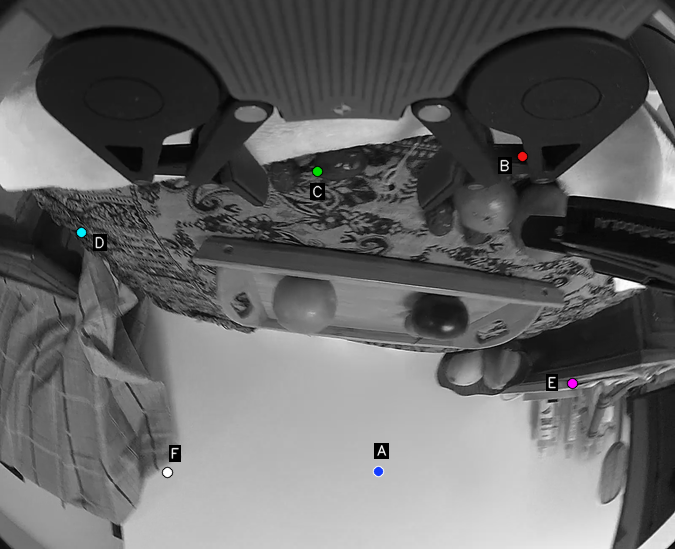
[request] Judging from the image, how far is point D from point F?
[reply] Approximately 67.6 cm.
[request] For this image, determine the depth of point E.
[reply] 54.3 cm, roughly.
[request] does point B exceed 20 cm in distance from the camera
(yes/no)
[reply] no
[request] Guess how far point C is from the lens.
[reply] It's roughly 18.1 cm from the lens.
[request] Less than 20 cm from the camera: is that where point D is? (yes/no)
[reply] no
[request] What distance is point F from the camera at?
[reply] Depth: 63.1 cm.
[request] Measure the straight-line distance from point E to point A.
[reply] 53.7 cm or so.
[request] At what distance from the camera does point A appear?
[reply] Approximately 72.3 cm.
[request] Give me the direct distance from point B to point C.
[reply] I get 12.9 cm.
